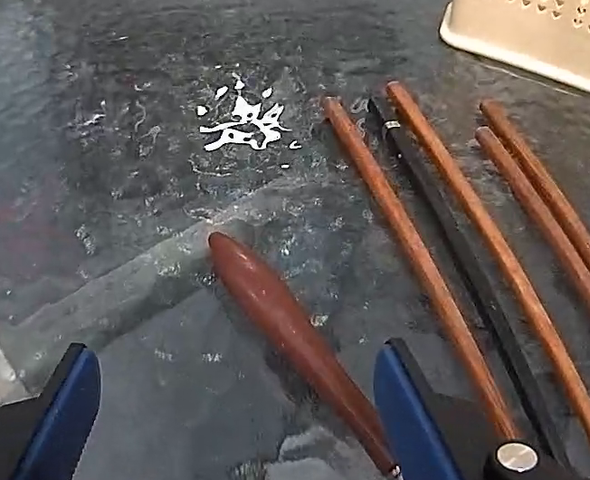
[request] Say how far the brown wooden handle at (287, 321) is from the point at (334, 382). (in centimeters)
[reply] 2.3 centimeters
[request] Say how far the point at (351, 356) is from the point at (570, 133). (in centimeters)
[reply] 17.5 centimeters
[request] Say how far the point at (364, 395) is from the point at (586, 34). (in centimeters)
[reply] 23.5 centimeters
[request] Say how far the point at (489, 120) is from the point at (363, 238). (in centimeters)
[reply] 10.1 centimeters
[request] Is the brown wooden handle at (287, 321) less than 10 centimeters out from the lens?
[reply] no
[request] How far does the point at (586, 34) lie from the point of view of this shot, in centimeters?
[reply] 26.1 centimeters
